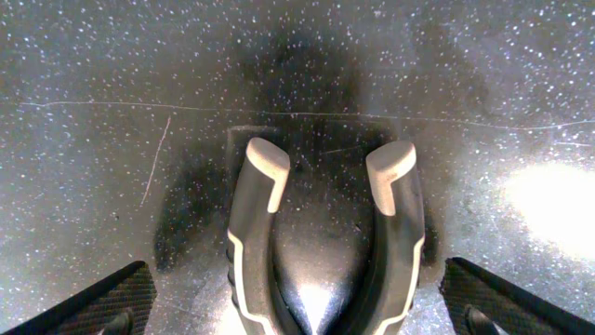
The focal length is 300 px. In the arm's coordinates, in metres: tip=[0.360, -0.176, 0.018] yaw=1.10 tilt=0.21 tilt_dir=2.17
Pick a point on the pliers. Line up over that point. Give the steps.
Pliers: pixel (256, 214)
Where the gripper would land: (291, 268)
Offset right in the picture ~ -0.010 m
Offset up in the picture ~ 0.027 m
Picture right, in the arm's axes = (cos(yaw), sin(yaw)) = (cos(1.10), sin(1.10)) = (0.454, 0.891)
Picture up, in the arm's axes = (-sin(yaw), cos(yaw)) = (-0.891, 0.454)
Move = offset right * picture right + offset up * picture up = -0.010 * (0.454, 0.891) + 0.027 * (-0.891, 0.454) = (-0.029, 0.003) m
New position = tip + move = (0.360, -0.176) + (-0.029, 0.003) = (0.331, -0.173) m
Distance to move = sqrt((-0.029)**2 + 0.003**2) = 0.029 m
Already lined up (within 0.02 m)? 0.029 >= 0.02, so no
